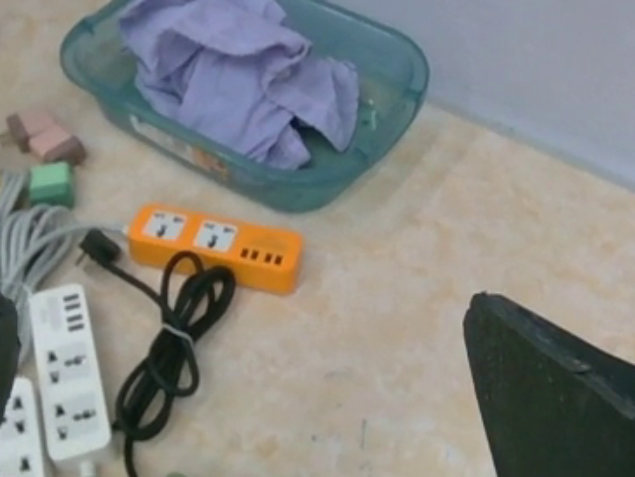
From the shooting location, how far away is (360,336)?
2.186 ft

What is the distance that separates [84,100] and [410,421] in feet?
1.68

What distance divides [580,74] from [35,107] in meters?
0.58

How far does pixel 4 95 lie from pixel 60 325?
36.0cm

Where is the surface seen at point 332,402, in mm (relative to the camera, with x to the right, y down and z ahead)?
(11, 134, 628)

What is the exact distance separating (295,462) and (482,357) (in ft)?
1.58

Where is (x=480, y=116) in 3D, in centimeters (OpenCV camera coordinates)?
(17.6, -13.4, 83.1)

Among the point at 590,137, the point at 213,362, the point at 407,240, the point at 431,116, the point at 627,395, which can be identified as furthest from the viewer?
the point at 431,116

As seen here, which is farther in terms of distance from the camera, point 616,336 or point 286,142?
point 286,142

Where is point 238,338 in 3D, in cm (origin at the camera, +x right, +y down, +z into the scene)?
(-7.0, 8.6, 66.1)

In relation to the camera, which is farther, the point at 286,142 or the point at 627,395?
the point at 286,142

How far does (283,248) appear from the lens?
0.68 meters

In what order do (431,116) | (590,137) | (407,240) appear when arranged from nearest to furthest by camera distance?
(407,240), (590,137), (431,116)

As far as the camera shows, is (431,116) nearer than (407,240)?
No

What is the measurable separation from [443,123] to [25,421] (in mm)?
518

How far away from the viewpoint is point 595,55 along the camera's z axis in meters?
0.72

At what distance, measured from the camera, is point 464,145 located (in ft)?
2.66

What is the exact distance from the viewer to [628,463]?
89 mm

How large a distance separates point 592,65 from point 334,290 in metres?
0.33

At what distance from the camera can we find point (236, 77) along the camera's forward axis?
0.76 m

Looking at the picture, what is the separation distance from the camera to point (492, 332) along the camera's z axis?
0.14m

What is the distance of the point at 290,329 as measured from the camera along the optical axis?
0.67m

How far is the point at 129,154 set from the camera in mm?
791
